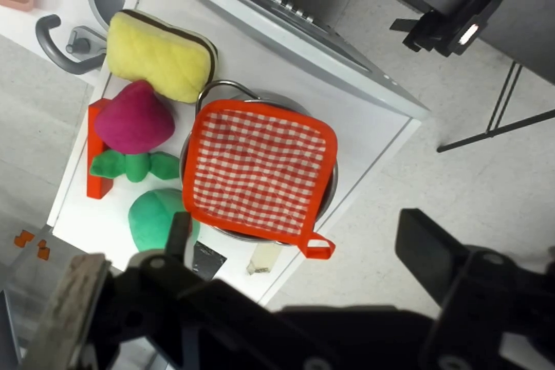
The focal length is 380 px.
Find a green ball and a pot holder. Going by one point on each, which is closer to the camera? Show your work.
Green ball: pixel (157, 204), depth ≈ 33.5 cm
Pot holder: pixel (262, 149), depth ≈ 28.0 cm
Depths: 28.0 < 33.5
Answer: pot holder
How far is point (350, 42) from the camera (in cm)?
110.0
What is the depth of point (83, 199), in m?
0.395
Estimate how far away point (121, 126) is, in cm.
29.4
